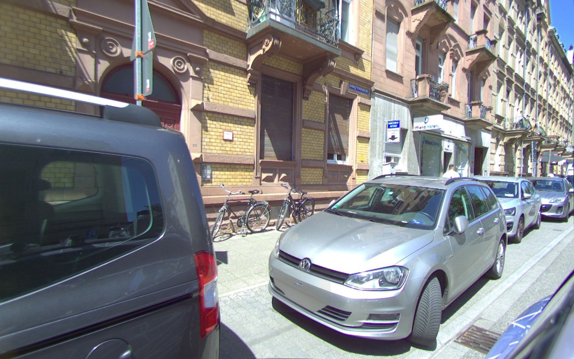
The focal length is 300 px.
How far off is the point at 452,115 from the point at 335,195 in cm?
1337

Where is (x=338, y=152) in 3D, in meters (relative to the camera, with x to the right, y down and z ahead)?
(1.77, -0.73, 9.55)

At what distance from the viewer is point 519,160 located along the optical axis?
77.2ft

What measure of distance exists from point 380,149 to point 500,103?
1482 cm

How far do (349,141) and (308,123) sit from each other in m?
1.94

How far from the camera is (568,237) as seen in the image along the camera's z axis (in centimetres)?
718

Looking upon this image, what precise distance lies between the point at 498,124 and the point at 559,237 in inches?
575

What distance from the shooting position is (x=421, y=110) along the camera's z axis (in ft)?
41.1

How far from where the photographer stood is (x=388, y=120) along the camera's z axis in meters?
9.76

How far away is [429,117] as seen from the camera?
1125 cm

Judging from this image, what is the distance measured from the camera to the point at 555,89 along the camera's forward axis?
3303 centimetres

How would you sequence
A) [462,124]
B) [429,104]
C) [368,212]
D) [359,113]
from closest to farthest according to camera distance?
[368,212]
[359,113]
[429,104]
[462,124]

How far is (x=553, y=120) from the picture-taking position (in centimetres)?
3243

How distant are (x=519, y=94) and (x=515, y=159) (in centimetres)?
493

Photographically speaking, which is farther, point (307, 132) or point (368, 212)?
point (307, 132)

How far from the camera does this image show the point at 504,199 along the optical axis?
653 cm

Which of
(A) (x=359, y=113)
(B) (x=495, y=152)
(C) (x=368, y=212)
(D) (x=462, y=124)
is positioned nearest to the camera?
(C) (x=368, y=212)

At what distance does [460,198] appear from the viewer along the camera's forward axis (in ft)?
11.6

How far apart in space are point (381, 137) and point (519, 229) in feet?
15.1

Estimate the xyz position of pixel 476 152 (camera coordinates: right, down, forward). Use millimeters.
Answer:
(12271, -1426, 18834)

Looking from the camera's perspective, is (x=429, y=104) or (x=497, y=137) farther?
(x=497, y=137)

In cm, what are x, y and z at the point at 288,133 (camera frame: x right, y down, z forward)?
(14, -109, 787)

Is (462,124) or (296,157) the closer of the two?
(296,157)
